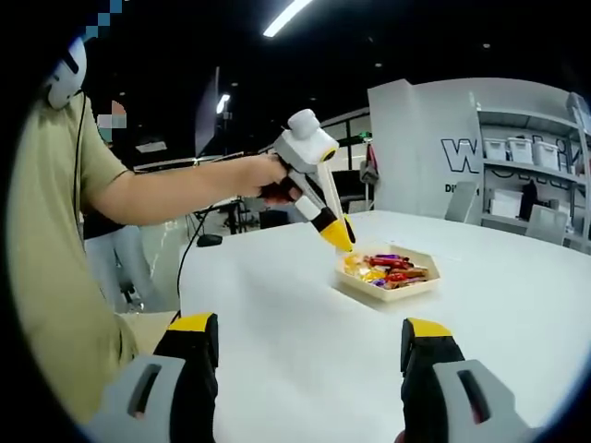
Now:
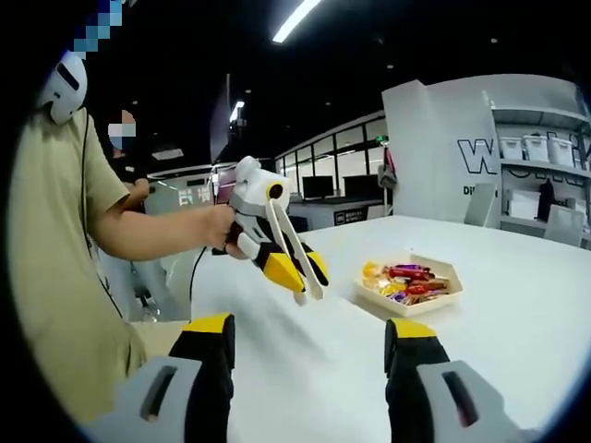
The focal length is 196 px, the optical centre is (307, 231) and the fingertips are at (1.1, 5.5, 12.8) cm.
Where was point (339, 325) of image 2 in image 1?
[322, 309]
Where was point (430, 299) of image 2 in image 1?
[409, 285]
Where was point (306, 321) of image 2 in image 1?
[290, 307]
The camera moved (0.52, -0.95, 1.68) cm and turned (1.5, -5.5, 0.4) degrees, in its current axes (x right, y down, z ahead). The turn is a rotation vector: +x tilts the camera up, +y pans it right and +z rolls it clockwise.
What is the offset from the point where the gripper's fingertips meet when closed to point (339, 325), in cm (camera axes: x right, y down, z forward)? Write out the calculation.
In image 1: (322, 309)
Lens distortion: small
With the camera's turn undone = (322, 309) rotated by (-1.5, 5.5, -0.4) degrees = (342, 316)
Disparity in y = 316 − 325 = -9 px, too small to triangulate
Depth ≈ 25.6 cm
Right of the camera ≈ 4.6 cm
Down from the camera ≈ 13.6 cm
Offset = (right, down, depth) − fingertips = (4.6, 13.6, 25.6) − (1.1, 5.5, 12.8) = (3.5, 8.1, 12.8) cm
Would the fingertips close on that exact spot? no
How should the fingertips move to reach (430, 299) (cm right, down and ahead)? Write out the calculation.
In image 1: (409, 285)
Lens distortion: too large to triangulate
Depth ≈ 25.1 cm
Right of the camera ≈ 19.6 cm
Down from the camera ≈ 10.8 cm
Offset = (right, down, depth) − fingertips = (19.6, 10.8, 25.1) − (1.1, 5.5, 12.8) = (18.5, 5.3, 12.3) cm
Would the fingertips close on that exact spot? no
